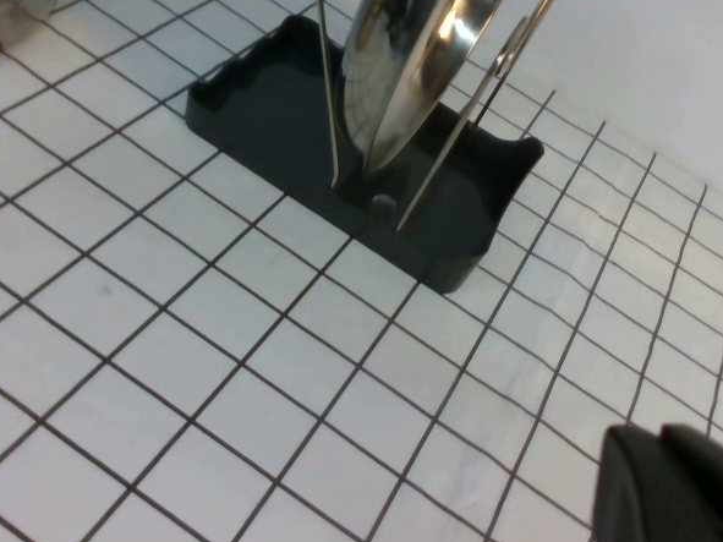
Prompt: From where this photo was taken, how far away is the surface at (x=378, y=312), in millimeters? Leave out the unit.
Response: 418

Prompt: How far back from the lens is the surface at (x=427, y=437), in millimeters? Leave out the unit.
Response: 379

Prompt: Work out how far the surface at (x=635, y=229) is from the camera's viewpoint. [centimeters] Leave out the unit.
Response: 54.6

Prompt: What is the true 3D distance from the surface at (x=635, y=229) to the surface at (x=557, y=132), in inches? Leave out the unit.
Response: 3.9

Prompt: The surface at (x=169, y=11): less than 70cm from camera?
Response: Yes.

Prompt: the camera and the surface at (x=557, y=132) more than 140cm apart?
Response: No.

